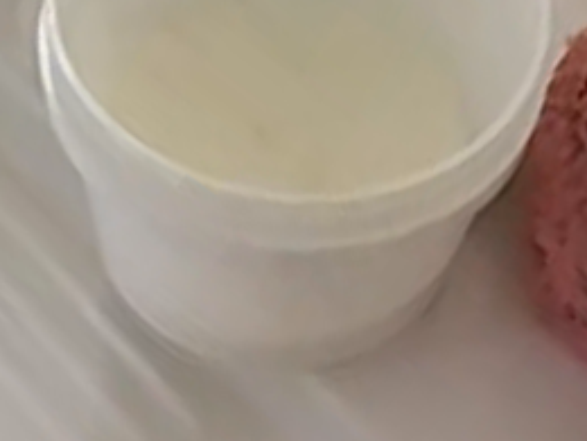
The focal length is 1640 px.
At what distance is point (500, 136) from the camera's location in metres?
0.390

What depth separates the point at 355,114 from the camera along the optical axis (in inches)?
19.08

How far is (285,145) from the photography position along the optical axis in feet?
1.595

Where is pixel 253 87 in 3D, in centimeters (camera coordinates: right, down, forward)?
(-1.2, -3.9, 47.6)

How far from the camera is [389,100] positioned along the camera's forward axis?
48.4cm

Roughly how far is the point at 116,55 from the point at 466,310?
12.3cm

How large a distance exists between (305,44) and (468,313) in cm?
9.0

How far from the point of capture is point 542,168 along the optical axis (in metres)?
0.436

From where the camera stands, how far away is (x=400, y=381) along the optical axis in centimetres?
46.6

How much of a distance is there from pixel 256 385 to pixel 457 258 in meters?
0.067

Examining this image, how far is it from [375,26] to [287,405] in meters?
0.113

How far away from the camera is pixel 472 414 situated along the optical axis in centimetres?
47.1

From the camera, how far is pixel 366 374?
0.463 meters

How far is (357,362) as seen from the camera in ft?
1.510

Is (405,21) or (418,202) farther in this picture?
(405,21)

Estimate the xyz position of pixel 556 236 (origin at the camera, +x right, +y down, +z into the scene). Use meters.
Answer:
(0.070, 0.004, 0.437)

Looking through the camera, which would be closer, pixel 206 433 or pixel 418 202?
pixel 418 202

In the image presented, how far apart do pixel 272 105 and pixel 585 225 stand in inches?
4.05

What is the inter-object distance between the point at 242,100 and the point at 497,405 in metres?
0.114

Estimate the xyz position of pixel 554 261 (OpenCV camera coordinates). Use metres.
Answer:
(0.070, 0.011, 0.440)
